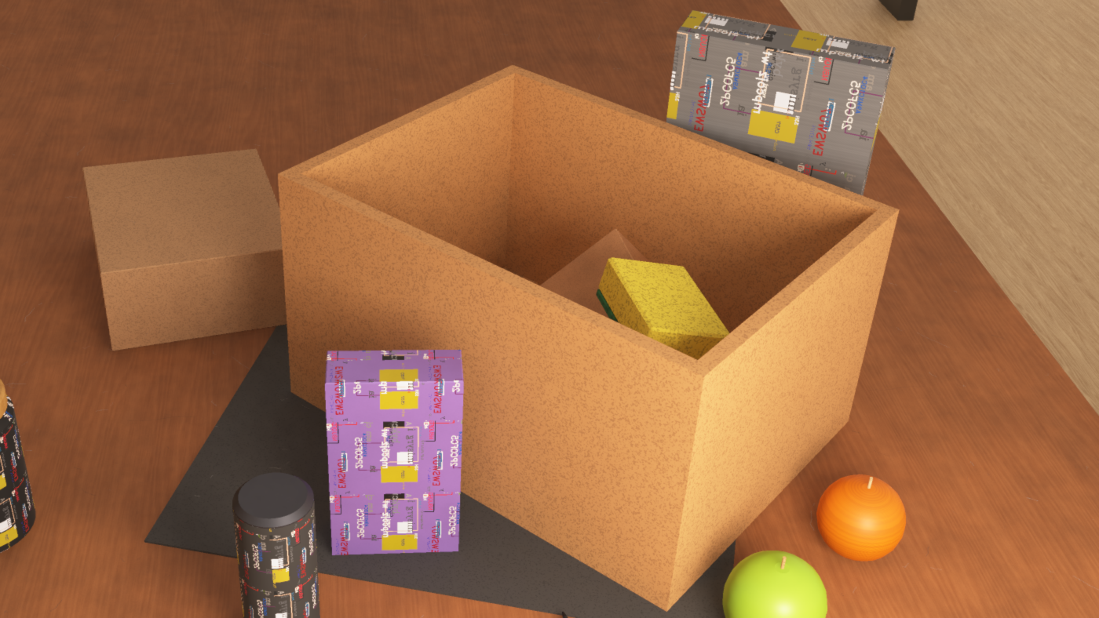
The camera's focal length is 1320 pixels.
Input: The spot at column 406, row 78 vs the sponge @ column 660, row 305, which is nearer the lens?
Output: The sponge @ column 660, row 305.
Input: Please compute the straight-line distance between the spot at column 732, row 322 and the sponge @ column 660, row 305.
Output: 23.5 cm.
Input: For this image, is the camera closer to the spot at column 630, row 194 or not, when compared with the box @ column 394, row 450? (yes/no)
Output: No.
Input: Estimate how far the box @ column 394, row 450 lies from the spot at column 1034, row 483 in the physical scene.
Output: 56.1 cm.
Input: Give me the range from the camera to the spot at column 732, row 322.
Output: 120.7 cm.
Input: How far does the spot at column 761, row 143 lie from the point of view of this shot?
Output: 116.7 cm.
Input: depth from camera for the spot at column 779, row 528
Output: 107.0 cm.
